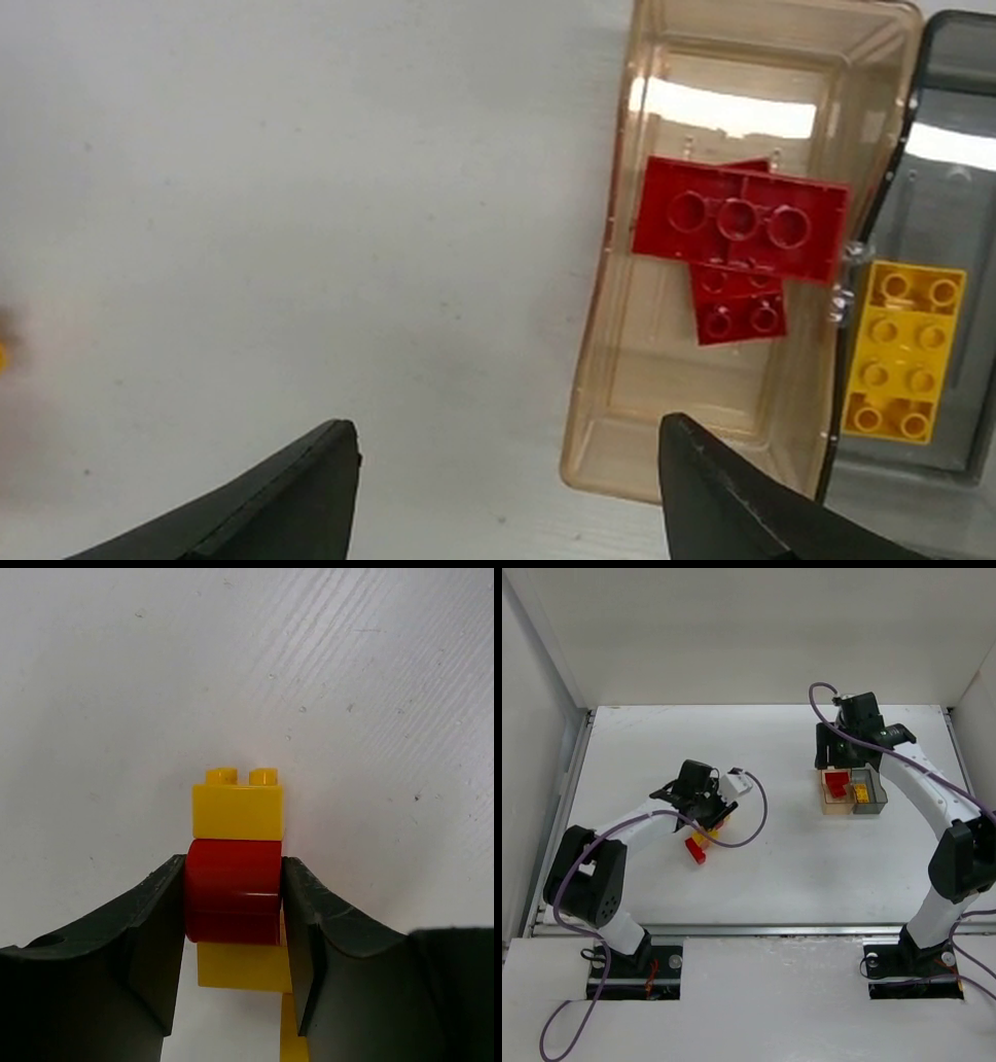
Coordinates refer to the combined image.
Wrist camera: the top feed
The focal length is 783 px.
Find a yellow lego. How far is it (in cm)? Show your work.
Position in the image: (900, 352)
Endpoints: (884, 438), (919, 266)
Apparent size = √((919 − 884)² + (438 − 266)²) = 176 px
Actual size ≈ 6.2 cm
Distance from the camera = focal length × actual size ÷ apparent size = 783 × 6.2 ÷ 176 = 27.6 cm
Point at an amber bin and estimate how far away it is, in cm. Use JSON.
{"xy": [689, 397], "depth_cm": 30.7}
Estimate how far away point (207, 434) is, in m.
0.34
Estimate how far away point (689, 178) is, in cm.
24.8
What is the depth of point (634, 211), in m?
0.27
